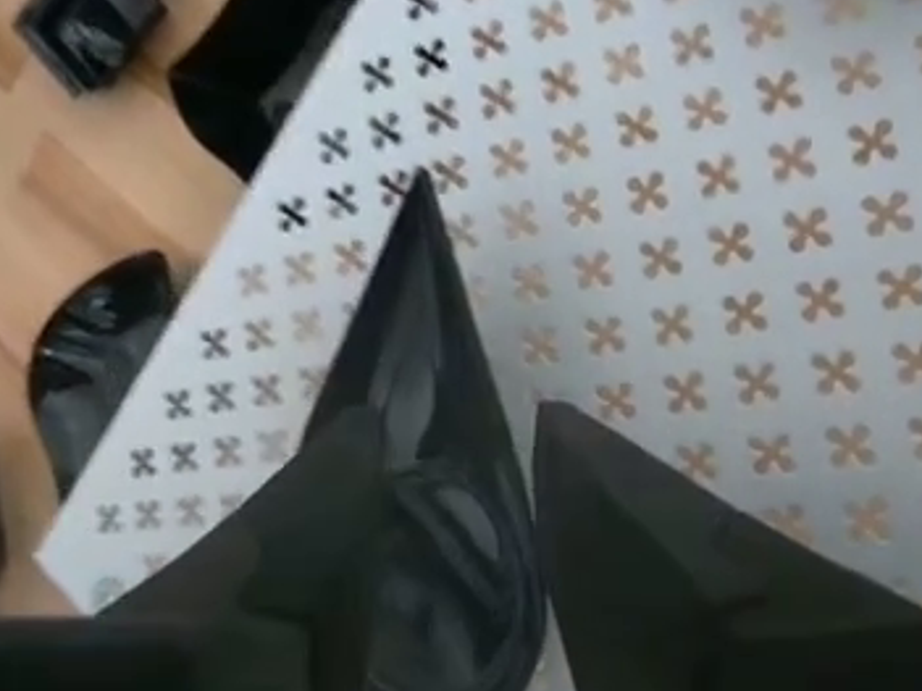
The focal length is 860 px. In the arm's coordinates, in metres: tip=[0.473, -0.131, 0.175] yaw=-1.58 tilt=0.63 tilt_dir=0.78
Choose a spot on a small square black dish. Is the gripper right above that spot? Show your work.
Small square black dish: pixel (93, 11)
Going straight down, the gripper lands at: (512, 428)
Gap right in the picture ≈ -0.228 m
Gap up in the picture ≈ 0.156 m
Picture right, in the arm's axes = (cos(yaw), sin(yaw)) = (cos(-1.58), sin(-1.58)) = (-0.009, -1.000)
Picture up, in the arm's axes = (-sin(yaw), cos(yaw)) = (1.000, -0.009)
Move = gap right × picture right + gap up × picture up = -0.228 × (-0.009, -1.000) + 0.156 × (1.000, -0.009) = (0.158, 0.227) m
New position = tip + move = (0.473, -0.131) + (0.158, 0.227) = (0.631, 0.096) m
Length of the move = √(0.158² + 0.227²) = 0.277 m
Lined up (within 0.02 m)? 0.277 ≥ 0.02, so no
